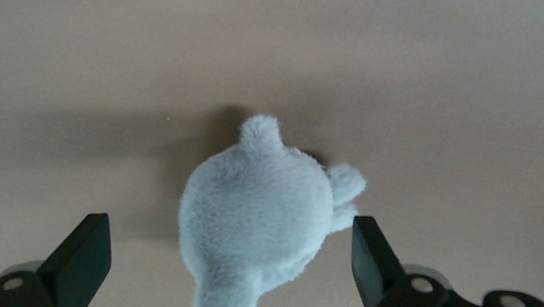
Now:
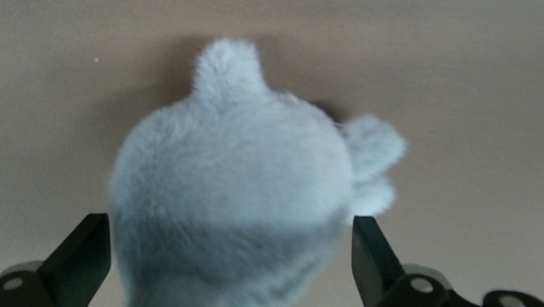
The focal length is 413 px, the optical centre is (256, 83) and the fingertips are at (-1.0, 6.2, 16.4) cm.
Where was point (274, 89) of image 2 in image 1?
[286, 146]
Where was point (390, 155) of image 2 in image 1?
[356, 190]
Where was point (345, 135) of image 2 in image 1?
[329, 175]
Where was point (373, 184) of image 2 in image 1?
[345, 208]
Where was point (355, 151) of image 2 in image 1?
[335, 186]
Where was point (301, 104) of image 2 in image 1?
[303, 156]
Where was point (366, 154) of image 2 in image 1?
[341, 189]
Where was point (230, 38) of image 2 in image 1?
[263, 114]
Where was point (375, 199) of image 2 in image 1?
[346, 217]
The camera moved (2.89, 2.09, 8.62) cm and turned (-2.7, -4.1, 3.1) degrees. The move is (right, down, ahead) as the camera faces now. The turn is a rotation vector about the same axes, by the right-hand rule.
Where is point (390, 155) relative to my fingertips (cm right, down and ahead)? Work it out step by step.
Same point in image 1: (356, 190)
Lens distortion: small
Corrected for the turn = (356, 190) rotated by (2.7, 4.1, -3.1) degrees = (392, 165)
Disparity in y = 165 - 155 = 10 px
Pixels from centre = 165 - 83 = 82 px
Depth = (focal length * move down - pixels from centre * move ahead) / disparity = (413 * 2.09 - 82 * 8.62) / 10 = (863.17 - 706.84) / 10 = 156.33 / 10 = 15.6 cm
Right of the camera = (x - centre x) * depth / focal length = (390 - 256) * 15.6 / 413 = 5.1 cm
Down from the camera = (y - centre y) * depth / focal length = (155 - 83) * 15.6 / 413 = 2.7 cm
From the fingertips = (right, down, depth) - fingertips = (5.1, 2.7, 15.6) - (-1.0, 6.2, 16.4) = (6.1, -3.5, -0.8) cm
Is that point where the fingertips would close? no
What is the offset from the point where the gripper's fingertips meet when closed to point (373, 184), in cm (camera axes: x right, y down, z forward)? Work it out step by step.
Same point in image 1: (345, 208)
Lens distortion: small
Corrected for the turn = (345, 208) rotated by (2.7, 4.1, -3.1) degrees = (381, 183)
Disparity in x = 381 - 373 = 8 px, too small to triangulate
Depth ≈ 16.7 cm
Right of the camera = (x - centre x) * depth / focal length = (373 - 256) * 16.7 / 413 = 4.7 cm
Down from the camera = (y - centre y) * depth / focal length = (184 - 83) * 16.7 / 413 = 4.1 cm
From the fingertips = (right, down, depth) - fingertips = (4.7, 4.1, 16.7) - (-1.0, 6.2, 16.4) = (5.7, -2.1, 0.3) cm
Is that point where the fingertips would close? no
